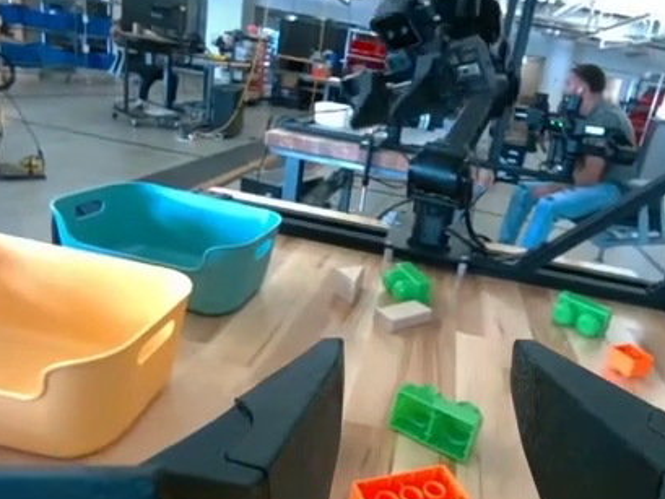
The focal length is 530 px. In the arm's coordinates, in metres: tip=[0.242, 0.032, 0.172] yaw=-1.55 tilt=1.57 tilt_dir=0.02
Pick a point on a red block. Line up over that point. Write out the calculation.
Red block: pixel (410, 498)
Spot straight below the gripper: below the picture
Error right in the picture ≈ 0.031 m
Error up in the picture ≈ 0.154 m
Picture right, in the arm's axes = (cos(yaw), sin(yaw)) = (cos(-1.55), sin(-1.55)) = (0.021, -1.000)
Picture up, in the arm's axes = (-sin(yaw), cos(yaw)) = (1.000, 0.021)
Move = error right × picture right + error up × picture up = 0.031 × (0.021, -1.000) + 0.154 × (1.000, 0.021) = (0.155, -0.028) m
Goal = tip + move = (0.242, 0.032) + (0.155, -0.028) = (0.397, 0.004) m
Length of the move = √(0.155² + (-0.028)²) = 0.158 m
Lined up already (within 0.02 m)? 0.158 ≥ 0.02, so no
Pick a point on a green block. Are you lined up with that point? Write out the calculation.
Green block: pixel (434, 416)
Spot straight below the gripper: below the picture
Error right in the picture ≈ 0.050 m
Error up in the picture ≈ 0.228 m
Picture right, in the arm's axes = (cos(yaw), sin(yaw)) = (cos(-1.55), sin(-1.55)) = (0.021, -1.000)
Picture up, in the arm's axes = (-sin(yaw), cos(yaw)) = (1.000, 0.021)
Move = error right × picture right + error up × picture up = 0.050 × (0.021, -1.000) + 0.228 × (1.000, 0.021) = (0.229, -0.045) m
Goal = tip + move = (0.242, 0.032) + (0.229, -0.045) = (0.471, -0.013) m
Length of the move = √(0.229² + (-0.045)²) = 0.233 m
Lined up (within 0.02 m)? 0.233 ≥ 0.02, so no
